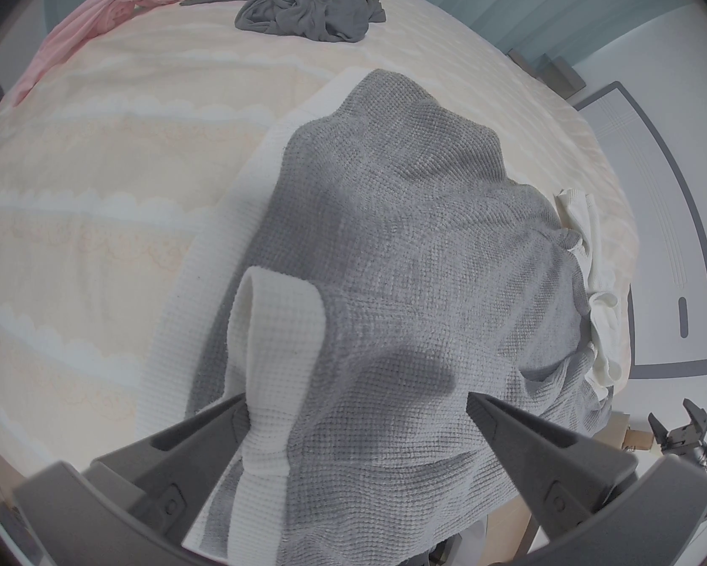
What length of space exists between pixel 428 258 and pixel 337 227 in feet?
0.186

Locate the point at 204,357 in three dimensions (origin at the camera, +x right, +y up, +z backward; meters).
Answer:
(-0.067, -0.033, -0.084)

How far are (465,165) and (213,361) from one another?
20.7 centimetres

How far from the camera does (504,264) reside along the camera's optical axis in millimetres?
151

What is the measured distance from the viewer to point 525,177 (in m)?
0.218

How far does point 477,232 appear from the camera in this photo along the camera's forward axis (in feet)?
0.477

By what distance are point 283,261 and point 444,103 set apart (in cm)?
24.7

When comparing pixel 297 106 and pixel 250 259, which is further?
pixel 297 106

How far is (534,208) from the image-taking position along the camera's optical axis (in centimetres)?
18.4

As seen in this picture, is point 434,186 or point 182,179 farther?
point 434,186

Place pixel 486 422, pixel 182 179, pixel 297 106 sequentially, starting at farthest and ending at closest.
pixel 297 106, pixel 182 179, pixel 486 422

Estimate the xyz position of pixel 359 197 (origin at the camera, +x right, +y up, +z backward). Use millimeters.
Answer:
(3, 48, -119)

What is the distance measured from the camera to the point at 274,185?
4.22 inches

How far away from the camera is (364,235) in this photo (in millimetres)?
116

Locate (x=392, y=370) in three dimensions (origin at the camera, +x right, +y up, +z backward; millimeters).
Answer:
(18, -42, -99)

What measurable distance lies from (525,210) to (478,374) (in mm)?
172

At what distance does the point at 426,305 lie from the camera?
119 mm

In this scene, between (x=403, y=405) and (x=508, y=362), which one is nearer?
(x=403, y=405)

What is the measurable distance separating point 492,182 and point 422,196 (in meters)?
0.095

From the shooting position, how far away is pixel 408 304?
0.115 metres

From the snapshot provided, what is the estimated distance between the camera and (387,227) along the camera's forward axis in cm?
12.1

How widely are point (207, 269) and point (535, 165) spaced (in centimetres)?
41.5

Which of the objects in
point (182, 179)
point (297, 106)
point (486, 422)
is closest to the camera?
point (486, 422)
